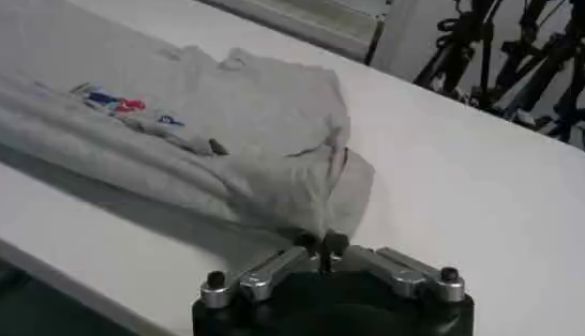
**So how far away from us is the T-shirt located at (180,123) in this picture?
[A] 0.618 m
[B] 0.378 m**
[B] 0.378 m

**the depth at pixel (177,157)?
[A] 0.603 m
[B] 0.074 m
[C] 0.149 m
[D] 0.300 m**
[D] 0.300 m

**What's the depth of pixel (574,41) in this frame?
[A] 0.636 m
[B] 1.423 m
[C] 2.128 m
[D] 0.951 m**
[D] 0.951 m

